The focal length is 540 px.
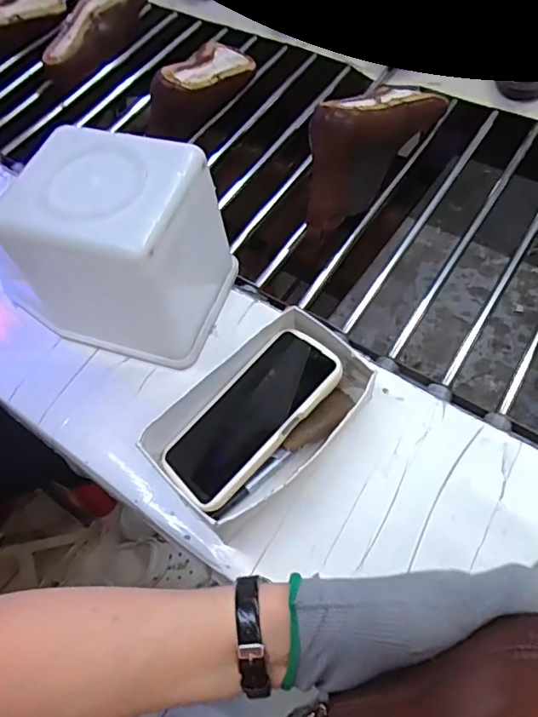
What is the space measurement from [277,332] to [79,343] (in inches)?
8.40

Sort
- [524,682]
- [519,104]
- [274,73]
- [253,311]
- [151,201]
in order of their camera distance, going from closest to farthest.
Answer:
[524,682] → [151,201] → [253,311] → [519,104] → [274,73]

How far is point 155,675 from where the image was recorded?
0.264m

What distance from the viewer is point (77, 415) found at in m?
0.525

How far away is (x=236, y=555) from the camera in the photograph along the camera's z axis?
0.439 metres

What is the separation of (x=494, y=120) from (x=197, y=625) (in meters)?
0.740

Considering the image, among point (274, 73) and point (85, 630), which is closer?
point (85, 630)

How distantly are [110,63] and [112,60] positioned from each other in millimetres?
11

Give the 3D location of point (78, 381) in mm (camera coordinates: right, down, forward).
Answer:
(-190, 23, 542)

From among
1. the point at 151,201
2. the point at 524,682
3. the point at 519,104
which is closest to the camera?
the point at 524,682

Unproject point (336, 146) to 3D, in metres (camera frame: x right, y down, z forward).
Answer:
(0.073, -0.228, 0.584)

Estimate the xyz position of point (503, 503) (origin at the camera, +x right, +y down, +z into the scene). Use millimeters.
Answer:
(190, 118, 441)

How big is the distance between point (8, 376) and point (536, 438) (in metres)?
0.519

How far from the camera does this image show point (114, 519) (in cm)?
125.5

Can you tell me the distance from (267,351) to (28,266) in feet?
0.745

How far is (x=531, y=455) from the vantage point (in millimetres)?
458

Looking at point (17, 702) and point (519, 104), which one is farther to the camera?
point (519, 104)

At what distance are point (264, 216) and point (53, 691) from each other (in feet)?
1.856

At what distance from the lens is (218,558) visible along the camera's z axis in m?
0.436

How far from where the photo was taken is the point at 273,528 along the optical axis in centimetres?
44.9

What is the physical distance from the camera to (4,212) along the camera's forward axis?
442 millimetres

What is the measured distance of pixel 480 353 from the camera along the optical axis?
2.418 ft

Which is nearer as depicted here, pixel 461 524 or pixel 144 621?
pixel 144 621
